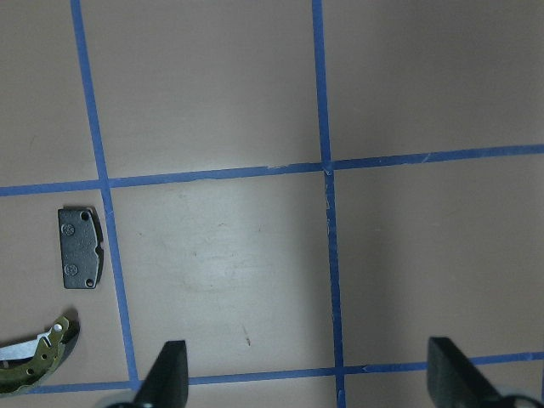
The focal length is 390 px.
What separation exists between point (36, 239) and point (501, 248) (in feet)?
1.677

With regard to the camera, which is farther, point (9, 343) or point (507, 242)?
point (9, 343)

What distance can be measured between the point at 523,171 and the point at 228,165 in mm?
312

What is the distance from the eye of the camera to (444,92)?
403mm

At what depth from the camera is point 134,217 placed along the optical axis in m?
0.429

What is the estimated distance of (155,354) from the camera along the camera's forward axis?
45.7cm

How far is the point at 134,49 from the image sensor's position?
0.400 m

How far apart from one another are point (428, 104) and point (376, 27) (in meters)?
0.093

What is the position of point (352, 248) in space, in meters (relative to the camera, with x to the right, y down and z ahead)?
(0.086, 0.047, 0.432)

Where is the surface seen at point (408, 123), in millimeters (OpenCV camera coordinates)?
(139, -85, 409)

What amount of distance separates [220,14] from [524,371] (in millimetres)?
520

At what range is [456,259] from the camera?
43.3cm

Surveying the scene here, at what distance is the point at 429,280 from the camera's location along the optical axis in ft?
1.436

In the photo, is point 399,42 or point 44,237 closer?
point 399,42

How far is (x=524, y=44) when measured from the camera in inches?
15.51

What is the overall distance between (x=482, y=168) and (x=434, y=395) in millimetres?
337

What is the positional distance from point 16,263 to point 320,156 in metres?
0.358

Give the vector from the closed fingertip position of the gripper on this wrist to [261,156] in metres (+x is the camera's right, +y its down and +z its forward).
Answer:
(-0.026, -0.109, 0.256)

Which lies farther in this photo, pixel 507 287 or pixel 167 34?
pixel 507 287

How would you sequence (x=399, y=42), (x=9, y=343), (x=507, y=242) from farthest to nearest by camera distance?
(x=9, y=343)
(x=507, y=242)
(x=399, y=42)

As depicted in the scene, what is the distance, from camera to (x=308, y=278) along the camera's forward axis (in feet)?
1.440

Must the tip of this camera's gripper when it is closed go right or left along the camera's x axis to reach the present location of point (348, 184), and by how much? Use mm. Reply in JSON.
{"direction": "right", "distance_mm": 66}

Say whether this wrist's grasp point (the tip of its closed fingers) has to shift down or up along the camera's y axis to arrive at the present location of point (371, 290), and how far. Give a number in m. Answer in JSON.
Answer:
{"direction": "down", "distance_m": 0.037}

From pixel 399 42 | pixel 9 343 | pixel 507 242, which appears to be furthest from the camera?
pixel 9 343

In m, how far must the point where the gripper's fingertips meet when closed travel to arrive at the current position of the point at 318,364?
0.324

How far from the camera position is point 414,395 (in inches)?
18.20

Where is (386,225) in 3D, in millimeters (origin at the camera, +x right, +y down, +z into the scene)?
(121, 22, 428)
